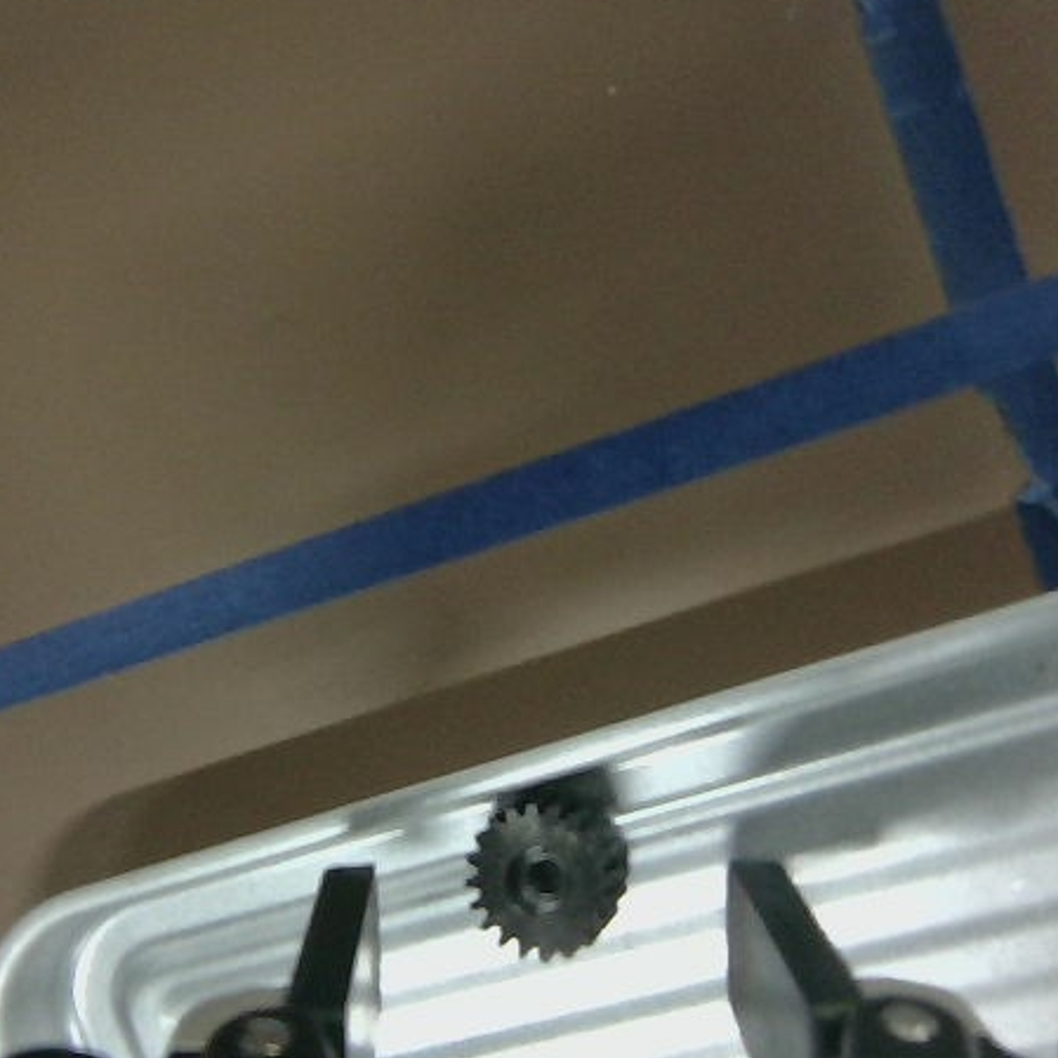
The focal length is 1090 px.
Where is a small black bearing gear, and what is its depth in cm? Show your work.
Location: (550, 861)
Edge pixels: (475, 873), (622, 891)
Size in pixels = √((622 − 475)² + (891 − 873)²) = 148 px
Real size ≈ 2.1 cm
Depth = focal length × real size / size in pixels = 1090 × 2.1 / 148 = 15.5 cm
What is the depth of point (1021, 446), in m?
0.141
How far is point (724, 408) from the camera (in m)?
0.148
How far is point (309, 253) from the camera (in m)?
0.159
